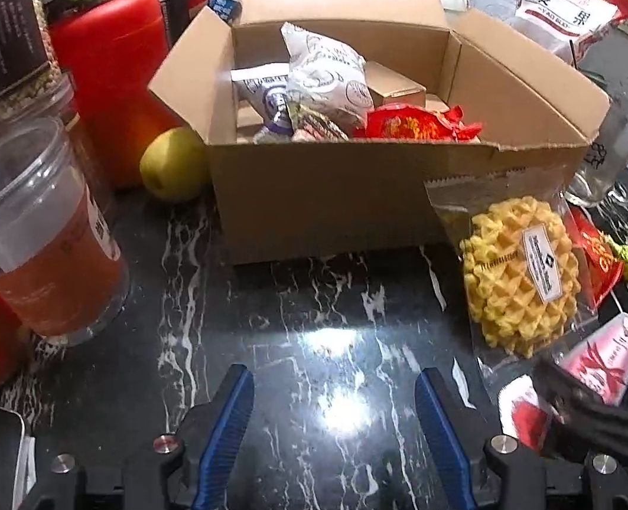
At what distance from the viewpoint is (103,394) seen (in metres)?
0.163

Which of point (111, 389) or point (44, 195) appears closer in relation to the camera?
point (44, 195)

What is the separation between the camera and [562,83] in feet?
0.653

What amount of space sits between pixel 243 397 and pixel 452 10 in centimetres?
66.2

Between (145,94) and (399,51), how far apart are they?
26.5 centimetres

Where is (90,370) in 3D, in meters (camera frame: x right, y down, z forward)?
(-0.129, 0.064, 0.171)

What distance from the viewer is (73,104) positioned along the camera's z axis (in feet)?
0.591

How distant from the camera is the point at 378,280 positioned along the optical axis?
0.214m

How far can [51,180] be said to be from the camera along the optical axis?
0.431ft

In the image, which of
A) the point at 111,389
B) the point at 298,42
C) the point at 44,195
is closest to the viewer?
the point at 44,195

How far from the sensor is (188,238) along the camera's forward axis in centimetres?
23.5

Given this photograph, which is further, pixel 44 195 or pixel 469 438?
pixel 44 195

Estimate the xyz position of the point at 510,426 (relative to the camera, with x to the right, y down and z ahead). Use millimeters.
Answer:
(99, 86, 149)

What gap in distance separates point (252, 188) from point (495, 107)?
0.243 metres

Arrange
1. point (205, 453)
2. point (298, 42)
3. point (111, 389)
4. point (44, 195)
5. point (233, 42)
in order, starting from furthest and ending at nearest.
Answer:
point (233, 42) > point (298, 42) > point (111, 389) > point (44, 195) > point (205, 453)

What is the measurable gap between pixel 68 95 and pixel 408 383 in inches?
10.26

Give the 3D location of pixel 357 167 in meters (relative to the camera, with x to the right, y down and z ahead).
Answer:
(0.020, -0.042, 0.169)

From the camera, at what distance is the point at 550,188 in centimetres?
18.8

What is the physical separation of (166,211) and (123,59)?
11.8 centimetres

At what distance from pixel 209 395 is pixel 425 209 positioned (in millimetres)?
154

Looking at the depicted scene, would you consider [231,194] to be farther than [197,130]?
Yes

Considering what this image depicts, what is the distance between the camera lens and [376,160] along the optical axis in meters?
0.166

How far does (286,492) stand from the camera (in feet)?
0.449
